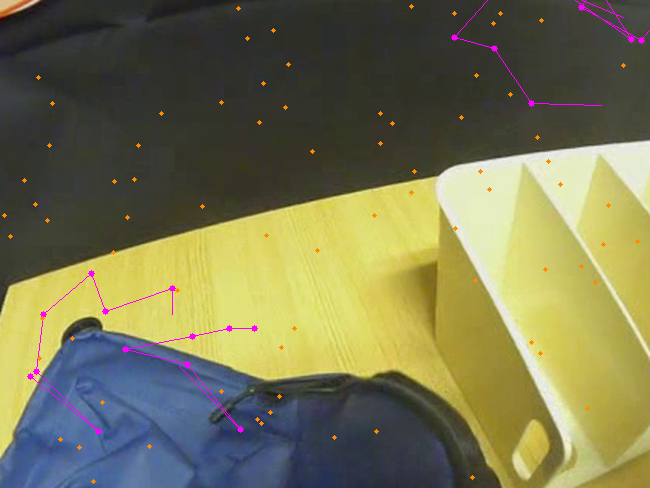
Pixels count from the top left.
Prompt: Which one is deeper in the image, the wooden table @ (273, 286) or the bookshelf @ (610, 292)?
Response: the wooden table

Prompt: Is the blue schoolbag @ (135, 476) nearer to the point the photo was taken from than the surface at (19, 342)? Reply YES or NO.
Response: YES

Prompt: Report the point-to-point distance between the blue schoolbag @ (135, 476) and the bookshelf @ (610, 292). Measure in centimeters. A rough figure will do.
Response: approximately 38 cm

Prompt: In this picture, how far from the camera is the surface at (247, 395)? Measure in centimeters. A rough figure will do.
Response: approximately 35 cm

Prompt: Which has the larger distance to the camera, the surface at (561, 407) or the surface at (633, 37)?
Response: the surface at (633, 37)

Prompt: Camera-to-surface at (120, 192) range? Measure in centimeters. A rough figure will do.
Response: approximately 55 cm

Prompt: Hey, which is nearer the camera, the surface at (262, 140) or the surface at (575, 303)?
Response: the surface at (575, 303)

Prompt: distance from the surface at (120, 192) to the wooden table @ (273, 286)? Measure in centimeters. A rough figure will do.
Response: approximately 23 cm

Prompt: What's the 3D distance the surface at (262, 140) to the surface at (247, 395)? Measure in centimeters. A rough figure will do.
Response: approximately 33 cm

